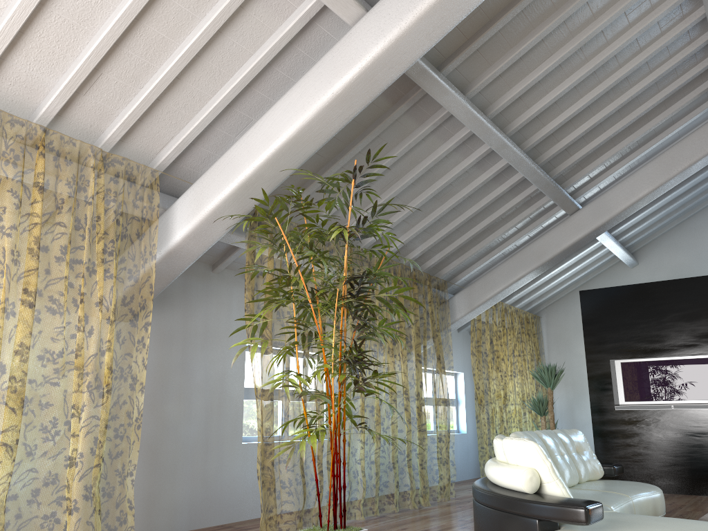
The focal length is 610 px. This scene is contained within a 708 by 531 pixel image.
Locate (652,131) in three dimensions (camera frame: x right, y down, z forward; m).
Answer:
(3.31, -1.48, 6.79)

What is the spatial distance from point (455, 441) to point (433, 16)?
7056 millimetres

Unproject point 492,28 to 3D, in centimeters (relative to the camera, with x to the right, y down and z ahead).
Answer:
(101, -172, 445)

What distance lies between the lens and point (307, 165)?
5.04m

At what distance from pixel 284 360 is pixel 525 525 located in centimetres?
180

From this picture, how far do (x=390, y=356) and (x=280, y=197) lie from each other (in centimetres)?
1108

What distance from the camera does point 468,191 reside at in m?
6.25

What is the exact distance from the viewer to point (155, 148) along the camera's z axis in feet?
14.0

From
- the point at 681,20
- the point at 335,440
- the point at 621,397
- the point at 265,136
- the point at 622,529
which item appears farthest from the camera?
the point at 621,397

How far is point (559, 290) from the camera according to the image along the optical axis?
33.2 ft

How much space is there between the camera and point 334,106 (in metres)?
3.76

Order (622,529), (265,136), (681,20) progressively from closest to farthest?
1. (622,529)
2. (265,136)
3. (681,20)

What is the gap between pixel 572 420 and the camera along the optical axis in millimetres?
9798

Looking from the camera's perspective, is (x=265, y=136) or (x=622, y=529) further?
(x=265, y=136)

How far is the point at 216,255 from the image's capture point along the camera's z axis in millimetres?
5609

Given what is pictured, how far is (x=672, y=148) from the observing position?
663cm

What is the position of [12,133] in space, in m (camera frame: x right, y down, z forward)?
(-5.23, -2.02, 9.39)

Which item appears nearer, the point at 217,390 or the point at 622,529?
the point at 622,529

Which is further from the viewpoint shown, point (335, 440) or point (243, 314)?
point (243, 314)

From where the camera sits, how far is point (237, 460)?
221 inches

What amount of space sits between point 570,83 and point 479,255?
283 cm

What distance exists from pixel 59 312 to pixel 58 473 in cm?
228

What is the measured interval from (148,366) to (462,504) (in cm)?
369
